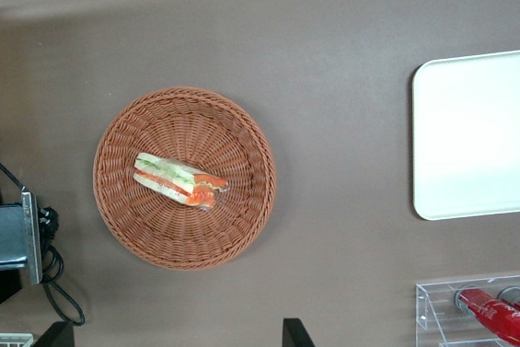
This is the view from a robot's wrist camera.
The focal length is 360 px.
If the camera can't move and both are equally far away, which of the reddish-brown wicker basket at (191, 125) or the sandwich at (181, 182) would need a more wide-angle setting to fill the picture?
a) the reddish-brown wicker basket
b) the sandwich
a
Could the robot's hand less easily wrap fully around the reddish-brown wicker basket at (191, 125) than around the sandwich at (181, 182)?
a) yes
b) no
a
